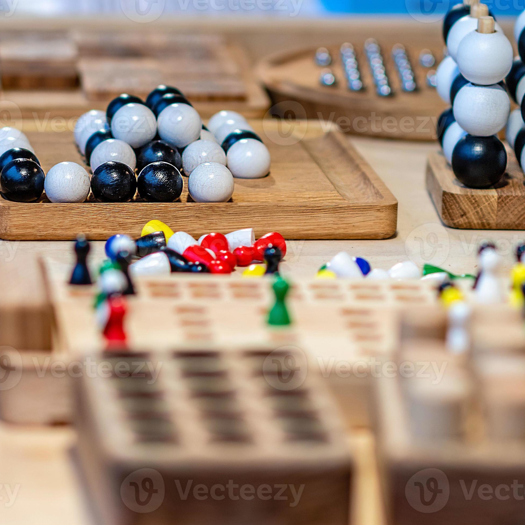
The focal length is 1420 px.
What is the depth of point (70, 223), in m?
0.645
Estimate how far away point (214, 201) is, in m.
0.660
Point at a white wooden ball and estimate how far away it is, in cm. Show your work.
Location: (482, 109)
Endpoints: (453, 109), (510, 108)
Size in the image = √((510 - 453)² + (109 - 108)²) = 57 px
Real size ≈ 2.7 cm
Depth = focal length · real size / size in the image = 1420 · 2.7 / 57 = 67.3 cm
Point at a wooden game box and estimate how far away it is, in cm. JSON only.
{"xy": [265, 203], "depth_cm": 65.9}
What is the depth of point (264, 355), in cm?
47.4
